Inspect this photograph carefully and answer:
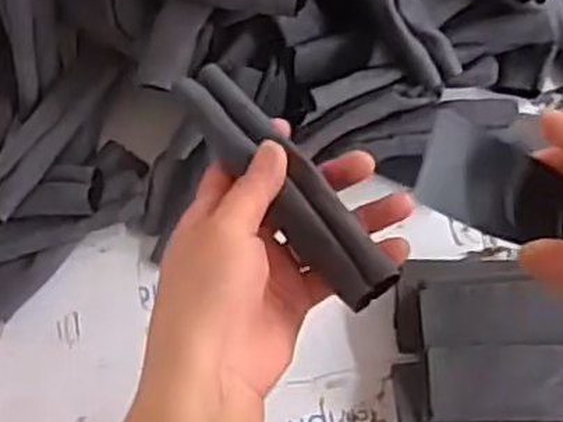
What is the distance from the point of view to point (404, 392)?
0.501 meters

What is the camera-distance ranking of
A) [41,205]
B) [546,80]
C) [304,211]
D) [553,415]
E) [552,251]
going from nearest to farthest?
1. [552,251]
2. [304,211]
3. [553,415]
4. [41,205]
5. [546,80]

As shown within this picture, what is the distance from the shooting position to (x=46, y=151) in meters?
0.555

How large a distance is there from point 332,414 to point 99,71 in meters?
0.295

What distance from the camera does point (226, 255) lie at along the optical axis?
350mm

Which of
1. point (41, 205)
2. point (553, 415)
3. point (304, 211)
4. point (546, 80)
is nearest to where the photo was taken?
point (304, 211)

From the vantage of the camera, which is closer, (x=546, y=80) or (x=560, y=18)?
(x=560, y=18)

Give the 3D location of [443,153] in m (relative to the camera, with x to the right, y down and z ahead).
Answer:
(0.068, -0.024, 0.337)

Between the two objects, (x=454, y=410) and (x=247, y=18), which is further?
(x=247, y=18)

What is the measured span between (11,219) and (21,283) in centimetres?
4.4

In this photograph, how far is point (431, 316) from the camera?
1.675ft

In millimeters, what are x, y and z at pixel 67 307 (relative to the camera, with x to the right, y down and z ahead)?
(-147, 66, 547)

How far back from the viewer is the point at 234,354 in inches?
13.53

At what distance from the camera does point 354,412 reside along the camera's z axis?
20.48 inches

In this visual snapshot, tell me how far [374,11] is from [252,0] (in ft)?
0.263

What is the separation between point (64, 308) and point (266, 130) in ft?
0.727

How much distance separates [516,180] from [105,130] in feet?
1.157

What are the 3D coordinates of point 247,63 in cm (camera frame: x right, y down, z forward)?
(-2.4, -10.3, 56.1)

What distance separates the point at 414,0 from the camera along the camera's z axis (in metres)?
0.528

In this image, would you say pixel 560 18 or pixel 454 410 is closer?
pixel 454 410

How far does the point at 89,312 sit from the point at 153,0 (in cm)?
21.8

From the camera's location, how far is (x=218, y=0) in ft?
1.685

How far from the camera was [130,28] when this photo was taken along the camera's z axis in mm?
553
